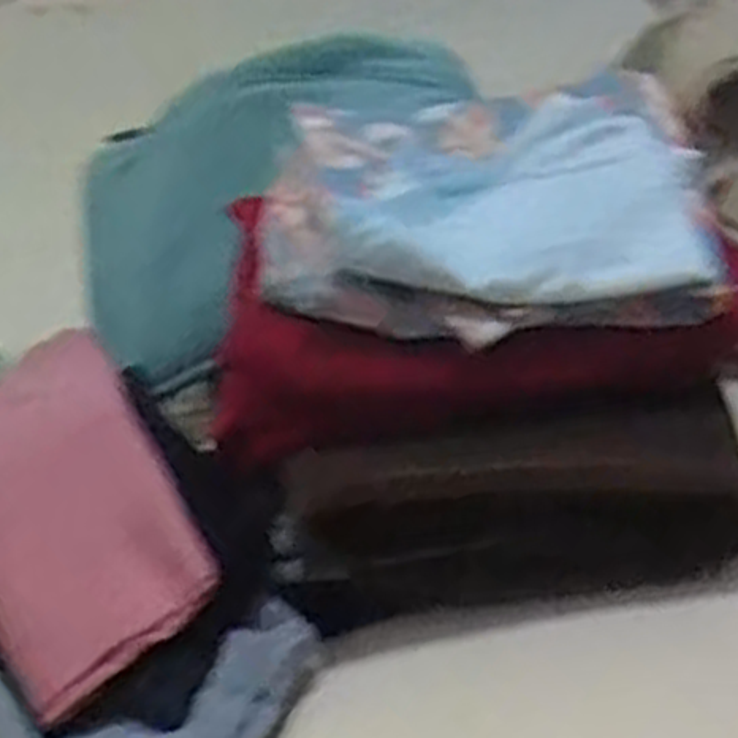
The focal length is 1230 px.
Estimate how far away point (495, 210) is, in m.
0.622
